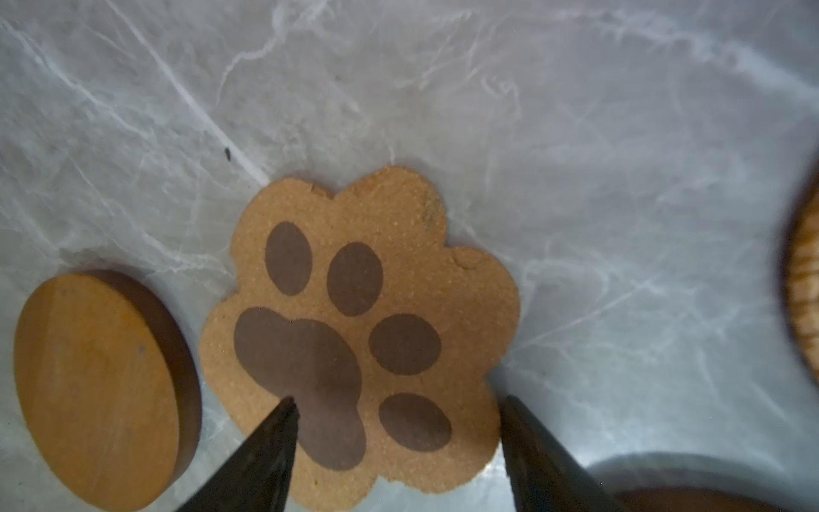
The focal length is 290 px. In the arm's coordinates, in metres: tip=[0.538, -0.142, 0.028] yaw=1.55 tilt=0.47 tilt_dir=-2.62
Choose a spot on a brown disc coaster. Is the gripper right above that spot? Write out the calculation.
Brown disc coaster: at (97, 389)
Going straight down, the gripper lands at: (401, 404)
Offset right in the picture ~ -0.144 m
Offset up in the picture ~ -0.011 m (measured in the arm's xy plane; from this camera angle, the point appears above the landing spot)
Picture right, in the arm's axes = (cos(yaw), sin(yaw)) = (cos(1.55), sin(1.55)) = (0.021, 1.000)
Picture up, in the arm's axes = (-sin(yaw), cos(yaw)) = (-1.000, 0.021)
Move = offset right * picture right + offset up * picture up = -0.144 * (0.021, 1.000) + (-0.011) * (-1.000, 0.021) = (0.008, -0.144) m
New position = tip + move = (0.538, -0.142) + (0.008, -0.144) = (0.546, -0.286) m
Distance to move = sqrt(0.008**2 + (-0.144)**2) = 0.144 m
Lined up (within 0.02 m)? 0.144 >= 0.02, so no
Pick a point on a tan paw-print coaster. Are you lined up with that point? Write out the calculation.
Tan paw-print coaster: at (358, 327)
Going straight down, the gripper lands at: (401, 404)
Offset right in the picture ~ -0.016 m
Offset up in the picture ~ 0.025 m
Picture right, in the arm's axes = (cos(yaw), sin(yaw)) = (cos(1.55), sin(1.55)) = (0.021, 1.000)
Picture up, in the arm's axes = (-sin(yaw), cos(yaw)) = (-1.000, 0.021)
Move = offset right * picture right + offset up * picture up = -0.016 * (0.021, 1.000) + 0.025 * (-1.000, 0.021) = (-0.025, -0.015) m
New position = tip + move = (0.538, -0.142) + (-0.025, -0.015) = (0.513, -0.157) m
Distance to move = sqrt((-0.025)**2 + (-0.015)**2) = 0.029 m
Lined up (within 0.02 m)? 0.029 >= 0.02, so no
